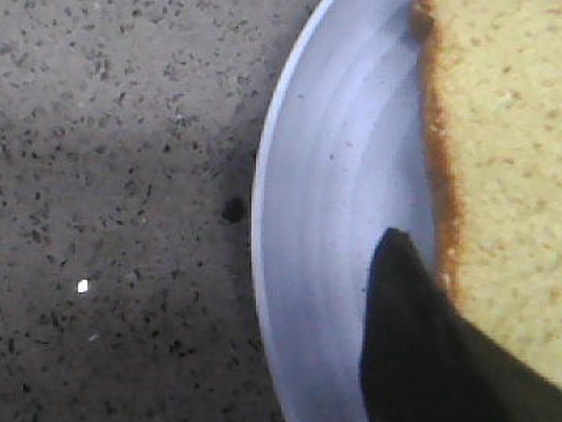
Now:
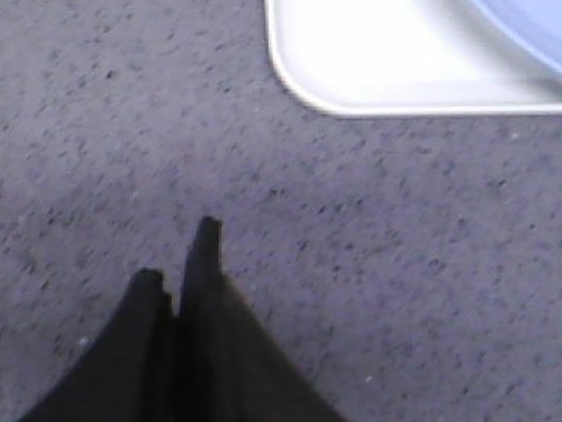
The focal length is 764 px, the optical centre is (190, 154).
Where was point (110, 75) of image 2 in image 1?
out of view
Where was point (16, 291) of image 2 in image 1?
[85, 92]
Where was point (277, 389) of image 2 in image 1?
on the gripper
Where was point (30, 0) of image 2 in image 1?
out of view
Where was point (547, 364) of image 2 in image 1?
out of view
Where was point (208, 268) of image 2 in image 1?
on the gripper
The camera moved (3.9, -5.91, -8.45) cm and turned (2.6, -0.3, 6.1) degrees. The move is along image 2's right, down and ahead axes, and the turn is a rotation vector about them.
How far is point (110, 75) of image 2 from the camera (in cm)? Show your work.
In image 1: out of view, so can't triangulate
Estimated depth ~ 33.5 cm
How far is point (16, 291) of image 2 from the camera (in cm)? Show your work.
In image 1: (85, 92)
Lens distortion: small
Corrected for the turn = (85, 92) rotated by (-2.6, 0.3, -6.1) degrees = (85, 138)
Disparity in y = 138 - 291 = -153 px
Pixels from centre = 138 - 154 = -16 px
Depth = (focal length * move down - pixels from centre * move ahead) / disparity = (764 * (-5.91) - (-16) * (-8.45)) / (-153) = (-4515.24 - 135.2) / (-153) = -4650.44 / (-153) = 30.4 cm
